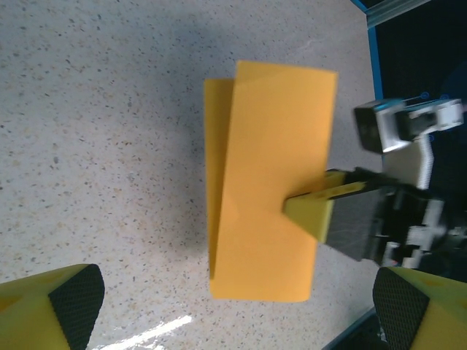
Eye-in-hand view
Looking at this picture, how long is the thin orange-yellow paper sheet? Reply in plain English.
It measures roughly 19.1 cm.
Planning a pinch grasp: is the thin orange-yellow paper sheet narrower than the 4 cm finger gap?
Nope.
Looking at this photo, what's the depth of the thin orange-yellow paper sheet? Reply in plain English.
It's roughly 21.7 cm from the lens.
